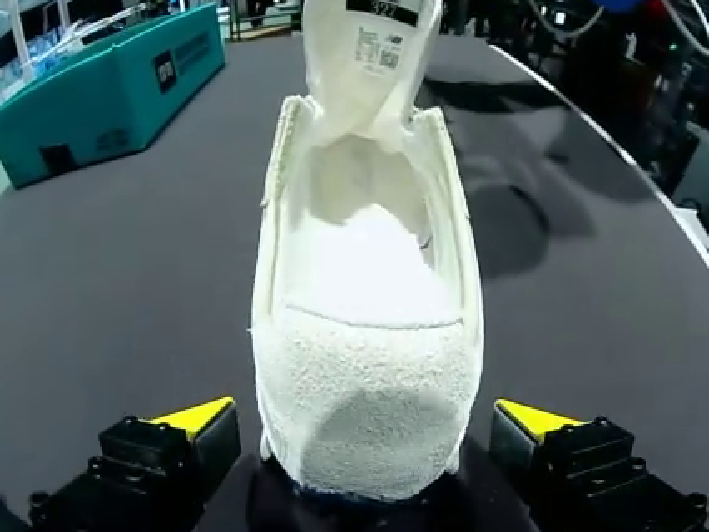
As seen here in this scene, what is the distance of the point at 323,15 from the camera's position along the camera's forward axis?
0.13 meters

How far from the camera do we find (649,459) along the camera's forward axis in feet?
0.41

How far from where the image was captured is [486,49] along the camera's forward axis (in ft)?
2.26

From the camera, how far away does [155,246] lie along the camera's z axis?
24.8 centimetres

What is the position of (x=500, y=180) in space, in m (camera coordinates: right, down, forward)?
(0.131, -0.079, 0.294)

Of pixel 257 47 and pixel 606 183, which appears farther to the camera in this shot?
pixel 257 47

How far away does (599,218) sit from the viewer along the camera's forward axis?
0.863 feet

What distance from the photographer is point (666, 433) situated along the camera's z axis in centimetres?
13.3

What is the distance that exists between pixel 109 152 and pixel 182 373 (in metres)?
0.34

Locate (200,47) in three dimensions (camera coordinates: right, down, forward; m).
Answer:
(-0.265, -0.368, 0.470)

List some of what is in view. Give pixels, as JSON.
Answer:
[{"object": "shoe", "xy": [366, 281]}]

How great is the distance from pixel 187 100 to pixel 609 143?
625mm

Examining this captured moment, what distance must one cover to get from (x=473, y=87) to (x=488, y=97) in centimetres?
4.1

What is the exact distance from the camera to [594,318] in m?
0.19

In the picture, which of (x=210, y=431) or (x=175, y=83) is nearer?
(x=210, y=431)

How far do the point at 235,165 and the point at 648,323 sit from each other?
0.38 meters

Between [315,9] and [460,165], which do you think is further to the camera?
[460,165]

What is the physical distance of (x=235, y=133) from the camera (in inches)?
14.39
